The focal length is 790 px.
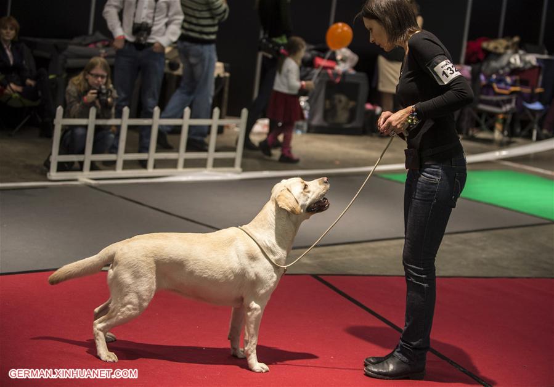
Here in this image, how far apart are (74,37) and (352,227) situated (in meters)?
5.80

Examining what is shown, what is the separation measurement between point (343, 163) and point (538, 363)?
6160 millimetres

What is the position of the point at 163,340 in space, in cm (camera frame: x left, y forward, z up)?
(57, 397, -74)

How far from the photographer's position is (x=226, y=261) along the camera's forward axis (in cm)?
362

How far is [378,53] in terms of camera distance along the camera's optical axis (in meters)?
14.5

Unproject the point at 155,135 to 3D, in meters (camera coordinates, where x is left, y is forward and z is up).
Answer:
(1.27, 8.23, 0.61)

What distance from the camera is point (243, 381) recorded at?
353 centimetres

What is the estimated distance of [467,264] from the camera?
6.24 m

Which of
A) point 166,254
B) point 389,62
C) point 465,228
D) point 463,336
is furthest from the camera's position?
point 389,62

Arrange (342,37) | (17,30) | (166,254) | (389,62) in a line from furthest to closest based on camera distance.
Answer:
(389,62) → (342,37) → (17,30) → (166,254)

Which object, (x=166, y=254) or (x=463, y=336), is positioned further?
(x=463, y=336)

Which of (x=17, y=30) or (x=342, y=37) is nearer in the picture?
(x=17, y=30)

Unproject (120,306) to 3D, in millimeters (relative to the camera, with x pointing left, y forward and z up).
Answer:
(700, 3516, -506)

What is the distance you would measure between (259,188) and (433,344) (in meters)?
4.01

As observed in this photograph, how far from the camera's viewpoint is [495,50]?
47.1 ft

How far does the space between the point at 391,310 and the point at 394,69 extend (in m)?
9.16

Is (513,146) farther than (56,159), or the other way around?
(513,146)

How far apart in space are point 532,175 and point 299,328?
736cm

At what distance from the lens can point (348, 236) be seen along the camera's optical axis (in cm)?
675

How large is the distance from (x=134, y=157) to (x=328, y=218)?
2.22 metres

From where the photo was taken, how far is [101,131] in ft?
25.9

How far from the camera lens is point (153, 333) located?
4.05m

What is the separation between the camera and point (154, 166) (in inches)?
346
